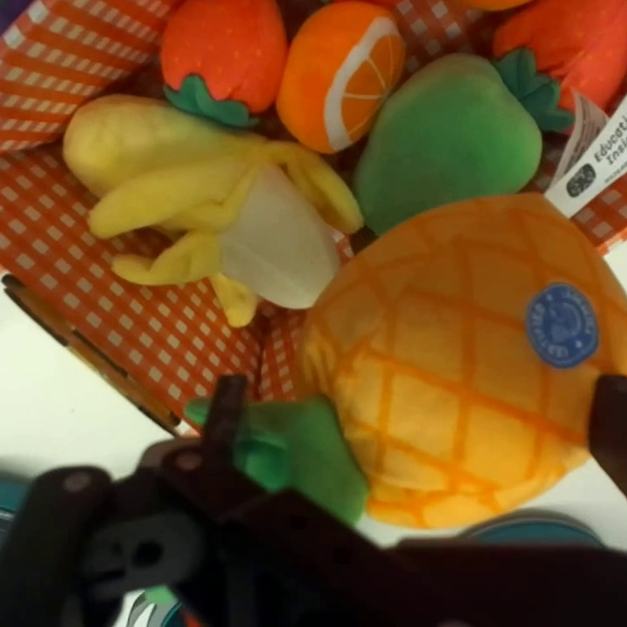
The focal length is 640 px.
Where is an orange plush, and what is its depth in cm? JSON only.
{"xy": [223, 53], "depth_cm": 23.6}
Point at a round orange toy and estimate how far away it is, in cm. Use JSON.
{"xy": [347, 53], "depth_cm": 23.2}
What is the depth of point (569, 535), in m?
0.41
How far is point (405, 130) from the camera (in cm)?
23.5
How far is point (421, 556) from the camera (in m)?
0.09
